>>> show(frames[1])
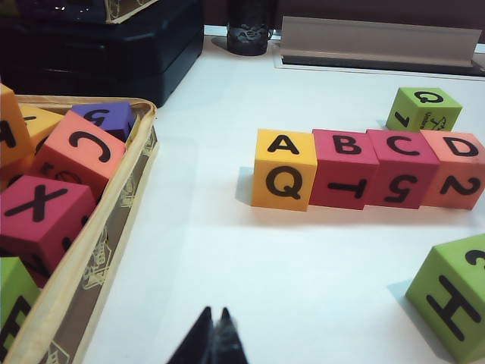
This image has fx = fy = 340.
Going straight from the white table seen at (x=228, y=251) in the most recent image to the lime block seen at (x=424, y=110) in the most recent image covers 26.6 centimetres.
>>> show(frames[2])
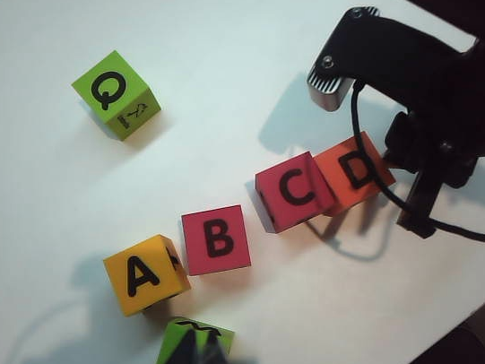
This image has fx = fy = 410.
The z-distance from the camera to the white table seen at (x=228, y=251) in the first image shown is 26.2 centimetres.
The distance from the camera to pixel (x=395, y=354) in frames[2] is 35.6 centimetres.
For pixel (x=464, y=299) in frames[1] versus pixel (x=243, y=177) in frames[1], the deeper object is pixel (x=243, y=177) in frames[1].
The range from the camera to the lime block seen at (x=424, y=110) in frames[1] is 37.1 centimetres.
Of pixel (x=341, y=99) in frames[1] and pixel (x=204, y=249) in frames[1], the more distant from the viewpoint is pixel (x=341, y=99) in frames[1].
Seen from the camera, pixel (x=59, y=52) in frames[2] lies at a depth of 43.4 centimetres.
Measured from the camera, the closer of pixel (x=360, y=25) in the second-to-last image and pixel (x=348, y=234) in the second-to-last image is pixel (x=348, y=234) in the second-to-last image.
